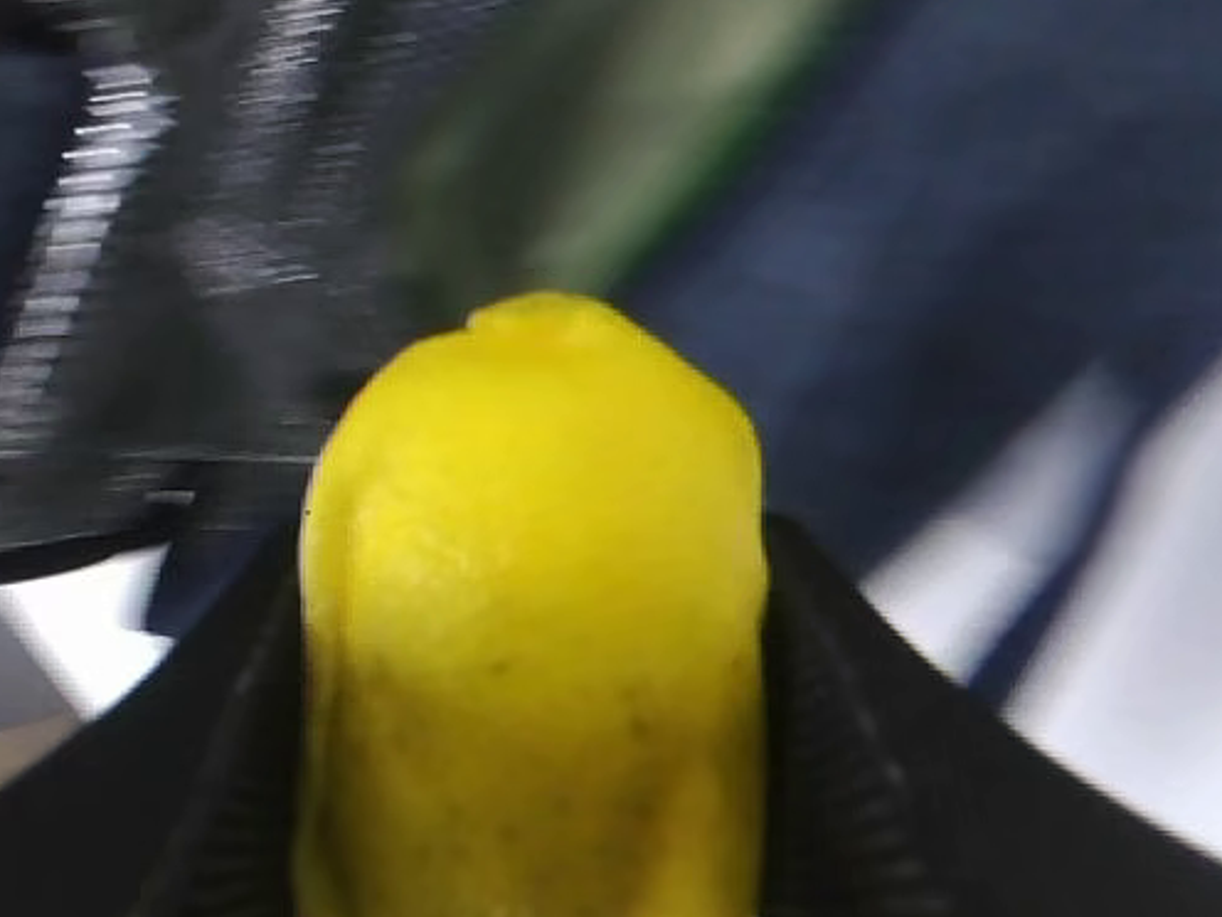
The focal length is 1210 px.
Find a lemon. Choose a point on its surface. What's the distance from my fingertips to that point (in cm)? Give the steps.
Where the fingertips would meet: pixel (528, 597), depth ≈ 12.1 cm
Lemon: pixel (530, 553), depth ≈ 9.1 cm
Forward = object depth - fingertip depth = 9.1 - 12.1 = -3.0 cm
Right of the fingertips ≈ 0.0 cm
Down from the fingertips ≈ -1.0 cm
Straight-line distance = sqrt(forward^2 + right^2 + down^2) = sqrt((-3.0)^2 + 0.0^2 + (-1.0)^2) = 3.2 cm
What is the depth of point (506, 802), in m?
0.087
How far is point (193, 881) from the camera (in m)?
0.067
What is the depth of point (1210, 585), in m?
0.239
